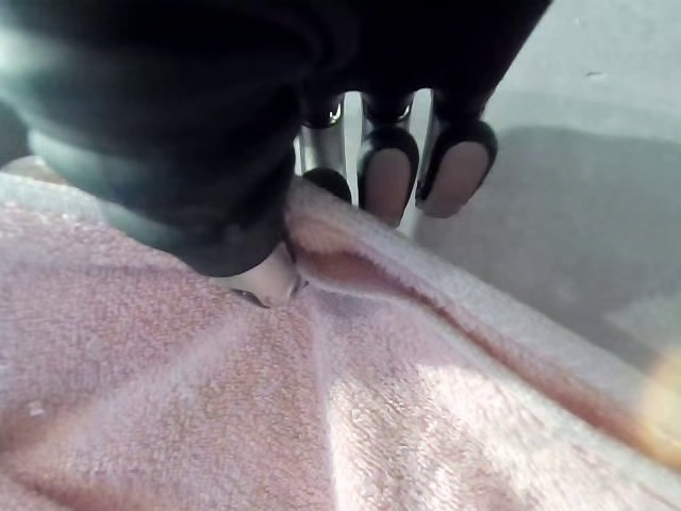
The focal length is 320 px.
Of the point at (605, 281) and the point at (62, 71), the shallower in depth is the point at (62, 71).
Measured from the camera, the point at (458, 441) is 9.6 centimetres away.
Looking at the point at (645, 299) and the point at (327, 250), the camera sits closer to the point at (327, 250).
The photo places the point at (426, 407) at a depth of 9.7 centimetres.
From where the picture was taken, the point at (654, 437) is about 9.7 centimetres away.
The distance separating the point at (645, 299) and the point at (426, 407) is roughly 10.9 centimetres.
